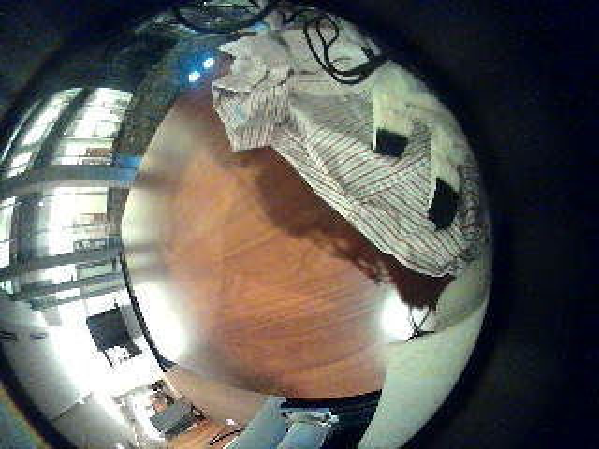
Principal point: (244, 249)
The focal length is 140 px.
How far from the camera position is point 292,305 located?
0.12 metres

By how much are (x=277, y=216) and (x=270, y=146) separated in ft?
0.23

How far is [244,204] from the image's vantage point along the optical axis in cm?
13.8

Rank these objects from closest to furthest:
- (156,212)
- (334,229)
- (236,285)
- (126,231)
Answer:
1. (334,229)
2. (236,285)
3. (156,212)
4. (126,231)

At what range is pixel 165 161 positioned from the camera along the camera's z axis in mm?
225

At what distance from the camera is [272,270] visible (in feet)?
0.42

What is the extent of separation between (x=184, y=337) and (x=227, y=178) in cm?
31.0

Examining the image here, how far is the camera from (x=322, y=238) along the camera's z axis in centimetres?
10.1

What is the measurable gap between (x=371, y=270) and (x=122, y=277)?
1060mm

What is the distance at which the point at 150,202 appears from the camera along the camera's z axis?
0.27 meters

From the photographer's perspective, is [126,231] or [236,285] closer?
[236,285]

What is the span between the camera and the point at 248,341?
0.511 ft

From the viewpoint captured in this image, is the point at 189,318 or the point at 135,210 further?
the point at 135,210

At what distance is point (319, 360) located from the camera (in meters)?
0.11

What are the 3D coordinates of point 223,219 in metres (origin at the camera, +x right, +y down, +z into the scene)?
(-0.023, -0.033, 0.155)

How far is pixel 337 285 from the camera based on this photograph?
9.7 centimetres

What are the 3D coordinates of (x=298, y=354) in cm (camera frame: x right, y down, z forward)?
(5.8, 11.2, 12.0)

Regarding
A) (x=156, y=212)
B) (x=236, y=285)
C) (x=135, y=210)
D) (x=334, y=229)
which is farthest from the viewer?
(x=135, y=210)

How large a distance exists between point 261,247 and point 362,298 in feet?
0.32

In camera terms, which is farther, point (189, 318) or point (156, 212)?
point (156, 212)

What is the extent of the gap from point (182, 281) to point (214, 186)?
0.526 ft

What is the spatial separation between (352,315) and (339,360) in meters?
0.06

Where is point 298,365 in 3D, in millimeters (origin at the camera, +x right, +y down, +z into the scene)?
(61, 130, 120)
